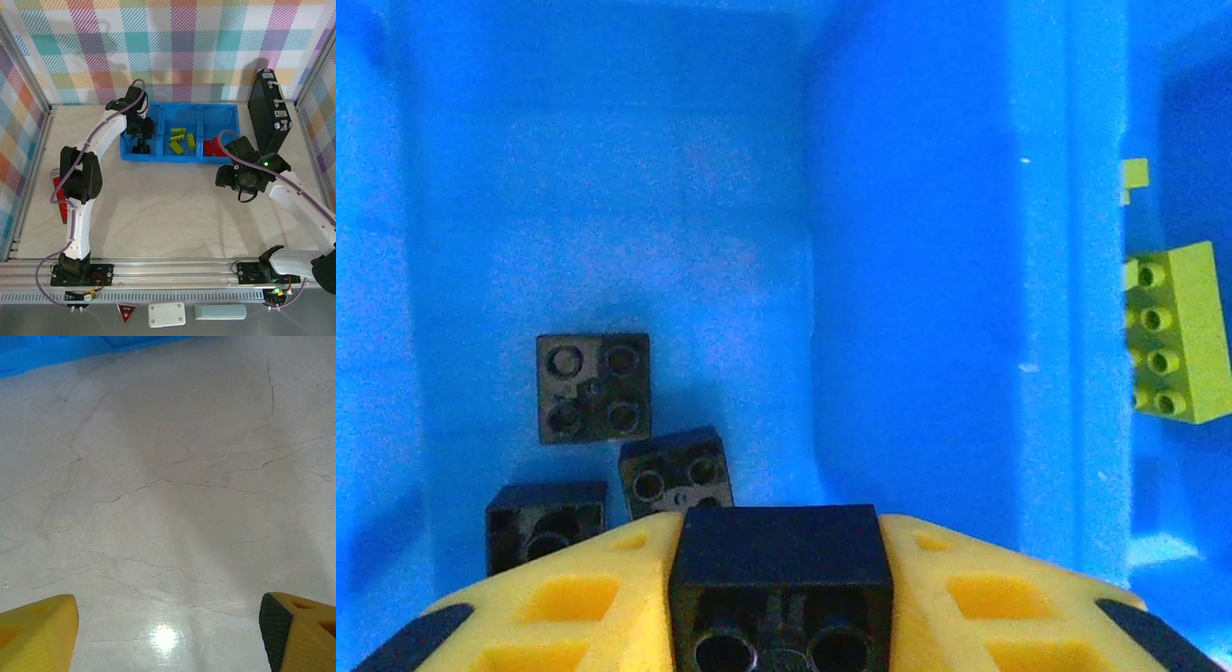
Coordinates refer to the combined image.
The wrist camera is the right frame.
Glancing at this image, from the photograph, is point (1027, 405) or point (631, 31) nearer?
point (1027, 405)

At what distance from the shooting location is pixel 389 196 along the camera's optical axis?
158 mm

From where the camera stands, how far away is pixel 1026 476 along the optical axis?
0.091 meters

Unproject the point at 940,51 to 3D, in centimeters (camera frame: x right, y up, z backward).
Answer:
(3.3, 5.8, -11.0)

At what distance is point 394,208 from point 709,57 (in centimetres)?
10.9

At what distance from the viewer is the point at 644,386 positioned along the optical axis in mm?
166

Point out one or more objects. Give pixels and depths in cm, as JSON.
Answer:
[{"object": "black lego", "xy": [781, 550], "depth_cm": 8.0}]

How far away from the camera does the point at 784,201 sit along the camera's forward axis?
0.625ft

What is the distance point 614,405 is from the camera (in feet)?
0.528

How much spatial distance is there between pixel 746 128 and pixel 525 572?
156mm

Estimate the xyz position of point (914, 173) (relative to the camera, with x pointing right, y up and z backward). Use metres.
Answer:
(0.031, 0.037, -0.123)

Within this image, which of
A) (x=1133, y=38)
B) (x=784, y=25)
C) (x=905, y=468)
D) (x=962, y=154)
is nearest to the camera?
(x=962, y=154)

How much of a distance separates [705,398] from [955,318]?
0.100 m

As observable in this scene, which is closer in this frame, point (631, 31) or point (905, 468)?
point (905, 468)

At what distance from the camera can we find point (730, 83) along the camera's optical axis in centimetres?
18.5

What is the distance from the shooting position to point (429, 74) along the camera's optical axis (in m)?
0.162

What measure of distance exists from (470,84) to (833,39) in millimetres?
112

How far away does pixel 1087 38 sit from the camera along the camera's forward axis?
0.296ft
